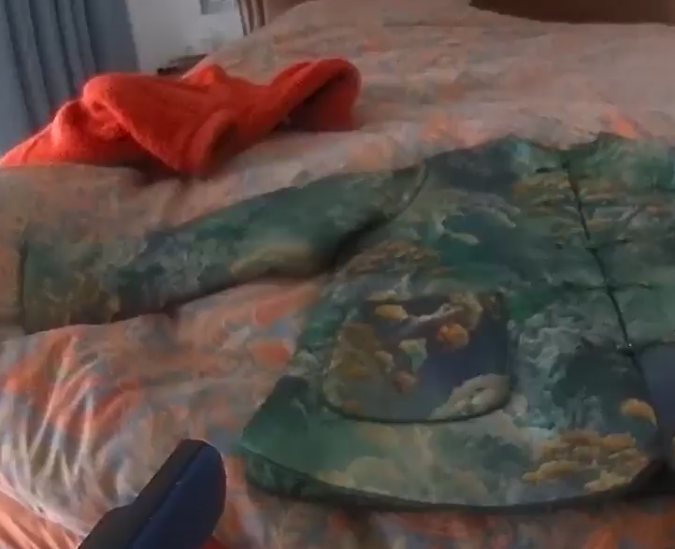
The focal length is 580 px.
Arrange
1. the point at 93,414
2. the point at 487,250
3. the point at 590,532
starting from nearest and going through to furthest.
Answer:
1. the point at 590,532
2. the point at 93,414
3. the point at 487,250

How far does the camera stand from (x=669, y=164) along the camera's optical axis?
697mm

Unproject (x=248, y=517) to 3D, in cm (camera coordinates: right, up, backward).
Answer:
(-6.9, -16.9, -37.9)

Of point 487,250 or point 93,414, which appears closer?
point 93,414

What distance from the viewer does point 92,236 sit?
0.730 m

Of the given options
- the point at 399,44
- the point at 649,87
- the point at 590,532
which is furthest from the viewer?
the point at 399,44

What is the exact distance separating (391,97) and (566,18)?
1221 millimetres

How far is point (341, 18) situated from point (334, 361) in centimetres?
169.8

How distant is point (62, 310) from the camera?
1.918ft

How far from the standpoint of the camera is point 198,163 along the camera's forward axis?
0.905 metres

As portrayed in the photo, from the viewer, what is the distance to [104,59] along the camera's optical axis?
250.2 cm

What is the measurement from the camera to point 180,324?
59.6 centimetres

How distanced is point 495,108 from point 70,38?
206.1 cm

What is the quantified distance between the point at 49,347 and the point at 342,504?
1.080ft

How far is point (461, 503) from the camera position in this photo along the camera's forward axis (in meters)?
0.336

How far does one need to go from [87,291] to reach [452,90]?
0.919 metres

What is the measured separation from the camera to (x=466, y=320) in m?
0.470

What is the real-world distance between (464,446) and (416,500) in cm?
5.4

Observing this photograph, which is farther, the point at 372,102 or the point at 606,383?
the point at 372,102

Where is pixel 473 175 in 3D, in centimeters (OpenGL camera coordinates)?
(18.0, 13.4, -74.8)

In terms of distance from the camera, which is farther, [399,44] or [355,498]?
[399,44]

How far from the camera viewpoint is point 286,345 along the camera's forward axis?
0.530 meters

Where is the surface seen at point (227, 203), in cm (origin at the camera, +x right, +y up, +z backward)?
(-15.9, 10.0, -81.2)
